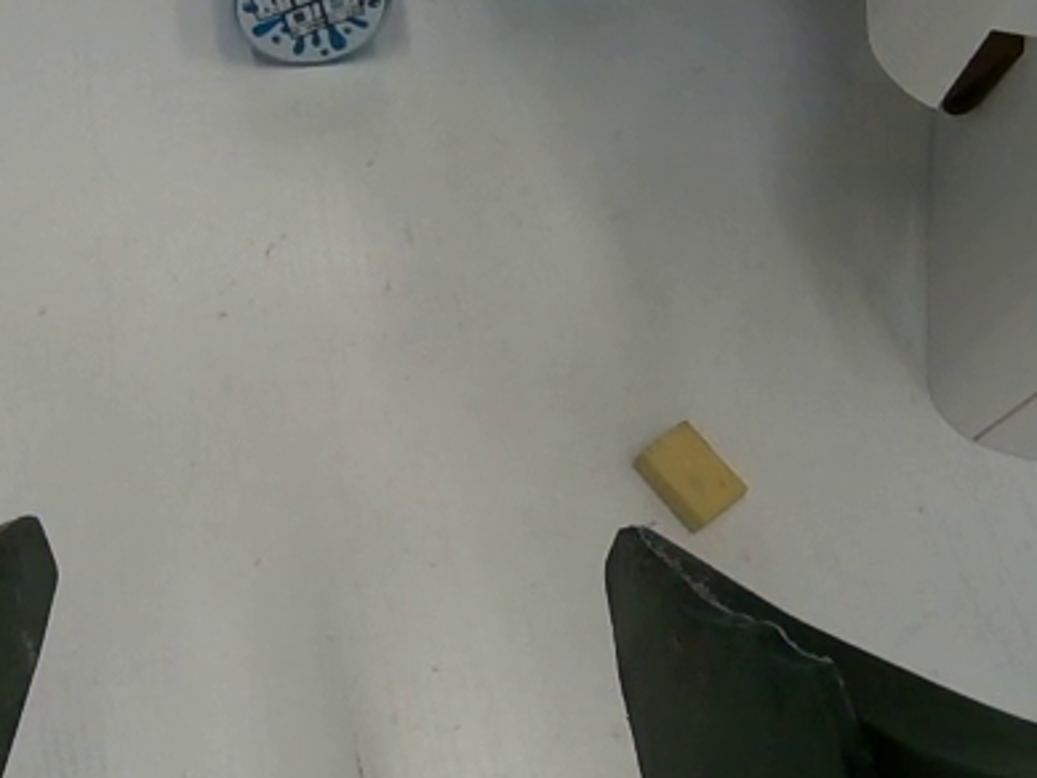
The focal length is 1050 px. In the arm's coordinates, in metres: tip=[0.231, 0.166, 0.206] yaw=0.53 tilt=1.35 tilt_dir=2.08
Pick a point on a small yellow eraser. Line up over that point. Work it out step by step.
Small yellow eraser: pixel (681, 467)
Spot straight below the gripper: (306, 764)
Offset right in the image ≈ 0.124 m
Offset up in the image ≈ 0.097 m
Image right, in the arm's axes = (cos(yaw), sin(yaw)) = (cos(0.53), sin(0.53)) = (0.863, 0.506)
Image up, in the arm's axes = (-sin(yaw), cos(yaw)) = (-0.506, 0.863)
Move = offset right × image right + offset up × image up = 0.124 × (0.863, 0.506) + 0.097 × (-0.506, 0.863) = (0.058, 0.146) m
Target = tip + move = (0.231, 0.166) + (0.058, 0.146) = (0.289, 0.312) m
Distance to move = √(0.058² + 0.146²) = 0.157 m
Lined up before the move (within 0.02 m)? 0.157 ≥ 0.02, so no
